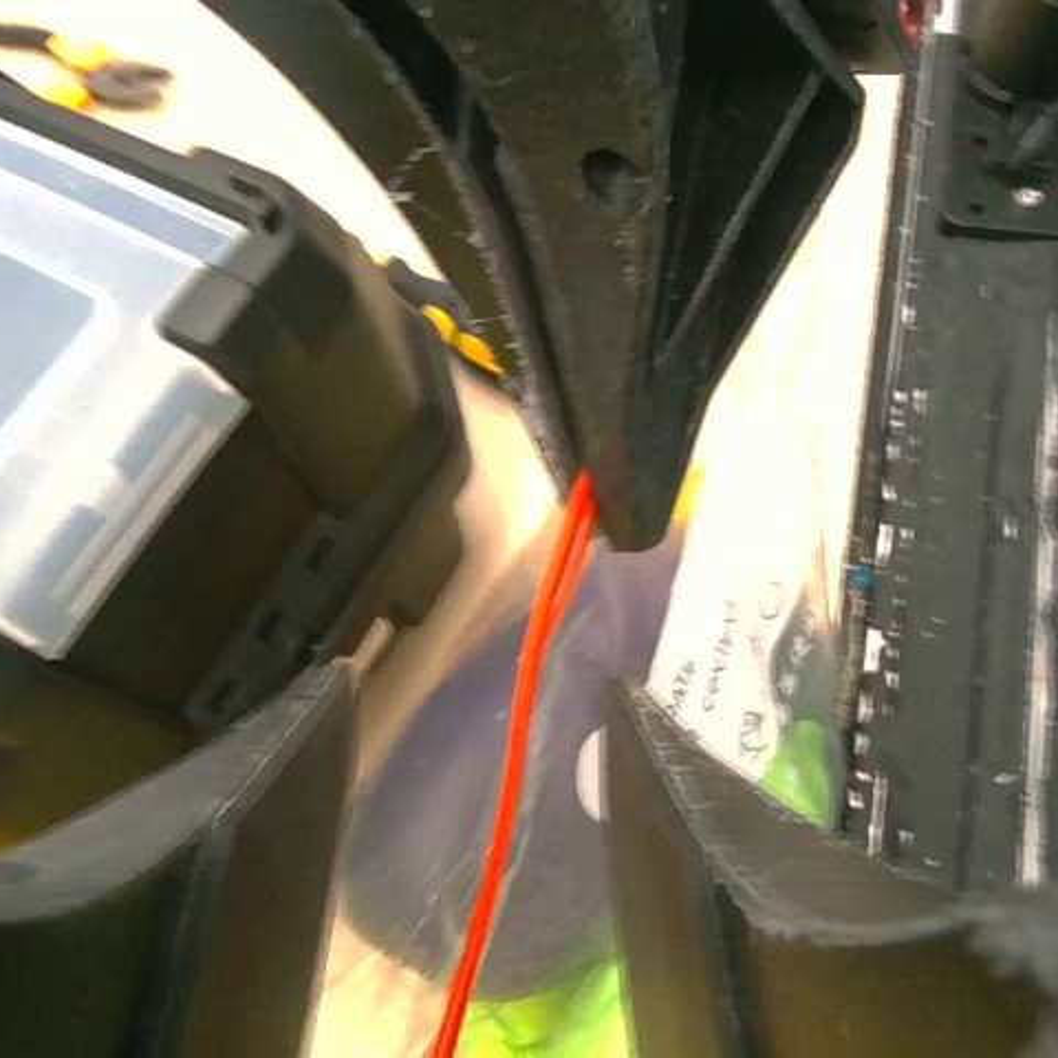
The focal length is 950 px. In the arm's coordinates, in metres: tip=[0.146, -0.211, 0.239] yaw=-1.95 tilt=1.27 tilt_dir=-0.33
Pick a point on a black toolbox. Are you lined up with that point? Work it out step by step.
Black toolbox: at (20, 439)
Spot straight below the gripper: (501, 723)
Gap right in the picture ≈ -0.106 m
Gap up in the picture ≈ 0.064 m
Picture right, in the arm's axes = (cos(yaw), sin(yaw)) = (cos(-1.95), sin(-1.95)) = (-0.370, -0.929)
Picture up, in the arm's axes = (-sin(yaw), cos(yaw)) = (0.929, -0.370)
Move = gap right · picture right + gap up · picture up = -0.106 · (-0.370, -0.929) + 0.064 · (0.929, -0.370) = (0.099, 0.075) m
New position = tip + move = (0.146, -0.211) + (0.099, 0.075) = (0.245, -0.136) m
Distance to move = √(0.099² + 0.075²) = 0.124 m
Lined up (within 0.02 m)? 0.124 ≥ 0.02, so no
